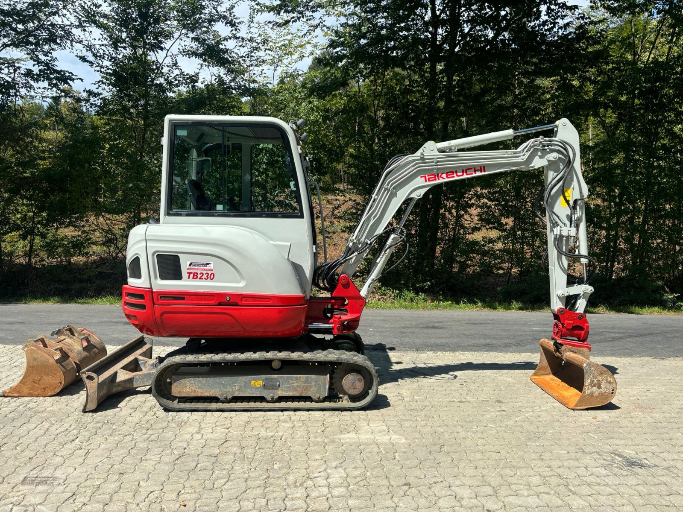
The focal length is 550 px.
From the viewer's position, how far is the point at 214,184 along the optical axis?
17.4 ft

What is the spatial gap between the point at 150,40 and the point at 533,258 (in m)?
11.4

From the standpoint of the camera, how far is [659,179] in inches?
530

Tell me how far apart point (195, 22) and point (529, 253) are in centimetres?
1064

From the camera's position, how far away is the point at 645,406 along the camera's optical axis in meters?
5.57

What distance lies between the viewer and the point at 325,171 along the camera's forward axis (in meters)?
14.4

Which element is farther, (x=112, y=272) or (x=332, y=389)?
(x=112, y=272)

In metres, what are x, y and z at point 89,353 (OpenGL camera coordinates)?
(-2.84, -1.10, -6.18)

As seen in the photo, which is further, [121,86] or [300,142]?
[121,86]

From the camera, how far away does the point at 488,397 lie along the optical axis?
5.75 m

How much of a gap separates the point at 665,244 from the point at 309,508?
524 inches

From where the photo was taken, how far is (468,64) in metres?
13.1

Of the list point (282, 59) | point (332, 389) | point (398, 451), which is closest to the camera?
point (398, 451)

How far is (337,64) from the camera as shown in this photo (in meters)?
13.6

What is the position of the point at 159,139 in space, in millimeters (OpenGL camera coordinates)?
(-4808, 3062, -14468)

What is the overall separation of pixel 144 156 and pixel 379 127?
243 inches

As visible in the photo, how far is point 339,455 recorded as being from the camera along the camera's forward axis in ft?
14.1

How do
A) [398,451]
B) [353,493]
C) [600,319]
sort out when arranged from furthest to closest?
[600,319] → [398,451] → [353,493]

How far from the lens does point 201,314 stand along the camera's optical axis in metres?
5.10

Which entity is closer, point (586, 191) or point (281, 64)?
point (586, 191)

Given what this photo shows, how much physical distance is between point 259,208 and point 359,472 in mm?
2575

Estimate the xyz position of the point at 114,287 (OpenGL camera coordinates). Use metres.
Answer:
(-5.64, -0.77, -13.61)

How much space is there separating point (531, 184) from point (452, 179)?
8624mm
